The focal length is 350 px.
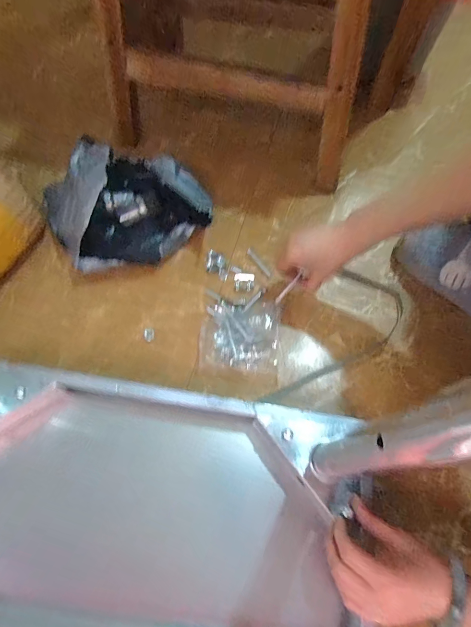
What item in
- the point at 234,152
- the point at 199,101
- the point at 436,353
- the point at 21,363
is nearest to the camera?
the point at 21,363

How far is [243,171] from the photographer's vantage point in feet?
2.184

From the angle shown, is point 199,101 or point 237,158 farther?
point 237,158

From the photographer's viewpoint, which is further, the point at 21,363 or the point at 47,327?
the point at 47,327

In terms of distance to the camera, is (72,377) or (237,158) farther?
(237,158)

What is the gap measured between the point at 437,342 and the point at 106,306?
468 millimetres

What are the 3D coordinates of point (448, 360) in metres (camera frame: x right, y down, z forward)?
(0.287, 0.064, 0.460)

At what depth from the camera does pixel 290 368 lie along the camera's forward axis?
17.91 inches

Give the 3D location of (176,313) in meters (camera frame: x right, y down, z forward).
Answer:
(-0.083, 0.001, 0.494)

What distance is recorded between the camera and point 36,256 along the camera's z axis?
52.3 cm

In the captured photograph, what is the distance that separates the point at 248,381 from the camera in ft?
1.474

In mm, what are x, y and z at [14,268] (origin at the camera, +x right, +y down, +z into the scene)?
(-322, -65, 512)

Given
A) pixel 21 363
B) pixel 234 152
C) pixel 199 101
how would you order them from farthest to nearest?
pixel 234 152, pixel 199 101, pixel 21 363

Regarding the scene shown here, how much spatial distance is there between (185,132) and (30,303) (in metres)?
0.389

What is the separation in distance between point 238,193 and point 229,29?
0.293 m

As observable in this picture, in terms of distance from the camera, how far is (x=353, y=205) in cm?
60.9

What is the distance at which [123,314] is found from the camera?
1.616 ft

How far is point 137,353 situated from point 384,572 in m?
0.353

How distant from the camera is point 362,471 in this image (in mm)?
358

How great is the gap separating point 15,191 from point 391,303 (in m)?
0.550

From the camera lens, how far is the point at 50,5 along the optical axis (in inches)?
40.86

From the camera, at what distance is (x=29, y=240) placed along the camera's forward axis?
51.0cm

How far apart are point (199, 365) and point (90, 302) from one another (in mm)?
187
